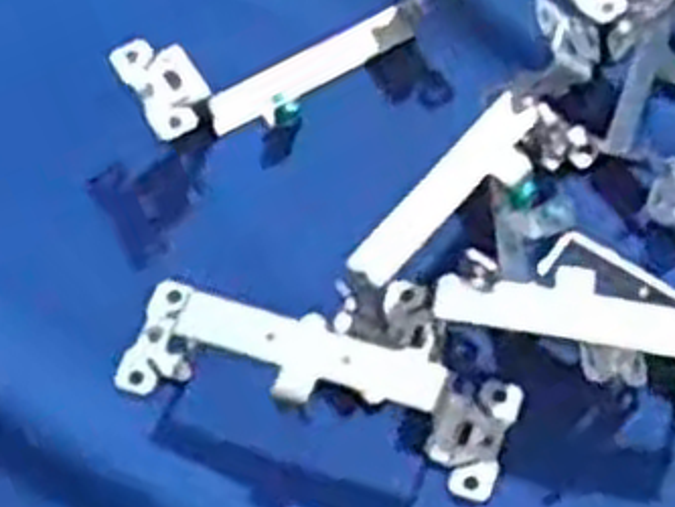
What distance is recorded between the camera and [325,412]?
14.78 inches

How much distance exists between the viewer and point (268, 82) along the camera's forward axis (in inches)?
16.62

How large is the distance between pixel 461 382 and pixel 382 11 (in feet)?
0.40

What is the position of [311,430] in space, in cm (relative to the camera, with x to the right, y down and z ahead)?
(-0.7, 4.7, 37.4)

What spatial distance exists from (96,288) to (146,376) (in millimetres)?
32

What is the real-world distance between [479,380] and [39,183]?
0.14 m

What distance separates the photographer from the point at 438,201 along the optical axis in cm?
37.3

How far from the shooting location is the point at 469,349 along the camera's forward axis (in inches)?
15.12

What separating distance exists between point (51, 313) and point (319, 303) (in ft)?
0.24

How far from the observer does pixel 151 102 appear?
1.284ft

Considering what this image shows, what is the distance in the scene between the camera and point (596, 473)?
36.1 cm

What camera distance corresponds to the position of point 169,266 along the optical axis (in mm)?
402

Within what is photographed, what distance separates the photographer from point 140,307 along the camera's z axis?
396 millimetres

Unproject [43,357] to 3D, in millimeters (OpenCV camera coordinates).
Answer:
(-79, 28, 389)

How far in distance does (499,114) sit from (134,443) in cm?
13.2

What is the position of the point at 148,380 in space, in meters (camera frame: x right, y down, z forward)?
(-0.050, 0.034, 0.384)

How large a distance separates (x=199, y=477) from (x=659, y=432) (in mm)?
122

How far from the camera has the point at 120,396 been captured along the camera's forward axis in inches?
15.09
